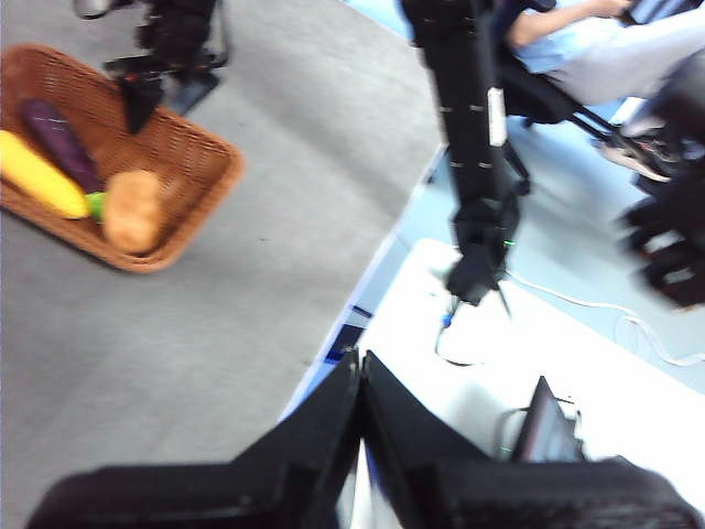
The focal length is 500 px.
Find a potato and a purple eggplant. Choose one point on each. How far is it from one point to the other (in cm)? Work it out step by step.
Potato: pixel (133, 211), depth: about 51.3 cm
Purple eggplant: pixel (61, 142), depth: about 55.1 cm
Difference in the image plane: about 12.5 cm
Depth difference = 55.1 - 51.3 = 3.8 cm
Distance = sqrt(difference in the image plane^2 + depth difference^2) = sqrt(12.5^2 + 3.8^2) = 13.1 cm
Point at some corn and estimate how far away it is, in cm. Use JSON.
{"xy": [41, 175], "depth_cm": 51.2}
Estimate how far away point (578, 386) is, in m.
0.65
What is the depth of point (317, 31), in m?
0.84
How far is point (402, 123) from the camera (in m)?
0.79
